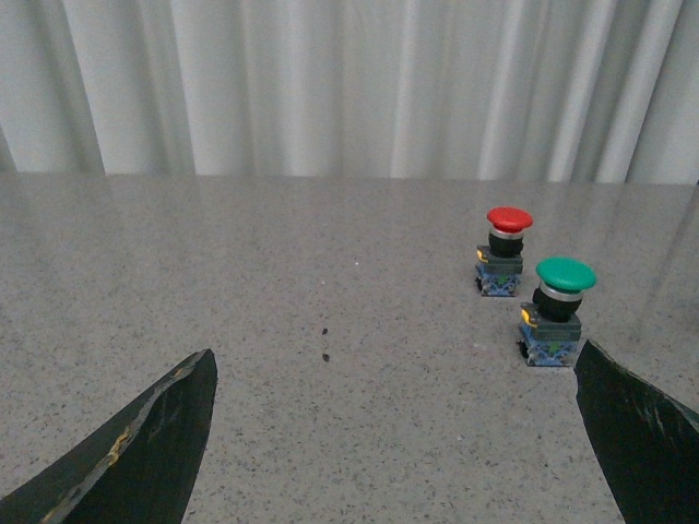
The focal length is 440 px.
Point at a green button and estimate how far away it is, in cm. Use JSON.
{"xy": [566, 275], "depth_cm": 29.0}
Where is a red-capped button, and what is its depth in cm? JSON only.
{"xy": [508, 218], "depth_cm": 36.8}
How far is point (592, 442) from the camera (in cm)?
9.3
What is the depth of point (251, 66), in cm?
64.0
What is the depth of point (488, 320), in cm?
36.7
